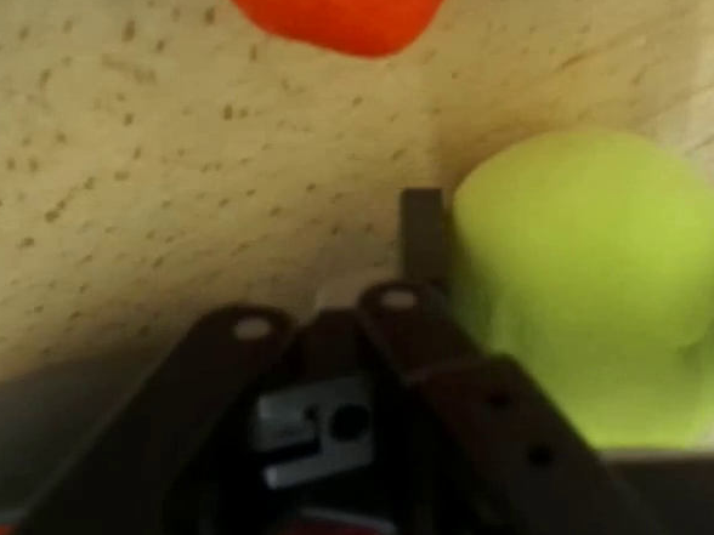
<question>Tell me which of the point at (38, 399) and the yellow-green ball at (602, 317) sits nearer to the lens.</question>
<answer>yellow-green ball at (602, 317)</answer>
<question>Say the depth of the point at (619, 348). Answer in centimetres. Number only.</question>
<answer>13.3</answer>
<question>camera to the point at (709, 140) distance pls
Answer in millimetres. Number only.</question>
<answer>174</answer>
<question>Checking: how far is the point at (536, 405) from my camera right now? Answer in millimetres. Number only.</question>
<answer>91</answer>
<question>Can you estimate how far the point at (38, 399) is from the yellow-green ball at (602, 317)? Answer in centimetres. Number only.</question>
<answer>10.3</answer>
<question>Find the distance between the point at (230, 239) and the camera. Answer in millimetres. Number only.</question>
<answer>184</answer>
